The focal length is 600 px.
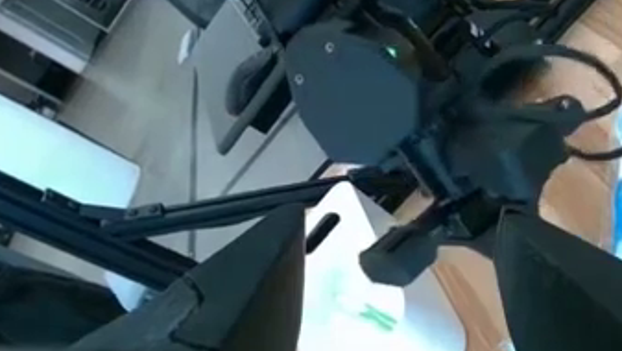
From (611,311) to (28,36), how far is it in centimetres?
529.7

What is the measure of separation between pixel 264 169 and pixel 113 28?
2.710 meters

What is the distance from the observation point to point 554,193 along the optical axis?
1.558ft

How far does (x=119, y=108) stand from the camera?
17.081 ft

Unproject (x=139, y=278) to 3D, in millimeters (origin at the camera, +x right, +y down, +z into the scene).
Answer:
(-172, 102, 624)

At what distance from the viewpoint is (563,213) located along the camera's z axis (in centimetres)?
45.7

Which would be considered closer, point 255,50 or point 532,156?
point 532,156

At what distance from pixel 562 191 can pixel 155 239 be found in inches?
15.98

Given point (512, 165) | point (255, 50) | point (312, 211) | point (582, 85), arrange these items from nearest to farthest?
point (512, 165)
point (582, 85)
point (312, 211)
point (255, 50)

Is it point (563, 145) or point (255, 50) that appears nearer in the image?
point (563, 145)

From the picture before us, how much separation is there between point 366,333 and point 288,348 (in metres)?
0.495

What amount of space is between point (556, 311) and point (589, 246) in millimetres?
11

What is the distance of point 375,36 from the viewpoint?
0.303 meters

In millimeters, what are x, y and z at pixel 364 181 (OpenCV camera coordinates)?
(56, 6, 617)

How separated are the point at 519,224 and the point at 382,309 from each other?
1.586ft

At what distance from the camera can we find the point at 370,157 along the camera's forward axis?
31.1 cm

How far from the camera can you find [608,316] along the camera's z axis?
0.222 feet

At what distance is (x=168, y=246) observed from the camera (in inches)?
25.88

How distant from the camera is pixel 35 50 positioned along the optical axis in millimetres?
4794

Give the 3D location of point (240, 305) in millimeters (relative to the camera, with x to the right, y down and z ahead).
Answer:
(-8, 14, 69)

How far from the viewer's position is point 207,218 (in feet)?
1.991

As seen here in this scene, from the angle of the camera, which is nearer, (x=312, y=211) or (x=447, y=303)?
(x=447, y=303)

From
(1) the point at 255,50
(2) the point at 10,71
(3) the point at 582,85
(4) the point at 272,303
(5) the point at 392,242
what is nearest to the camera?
(4) the point at 272,303
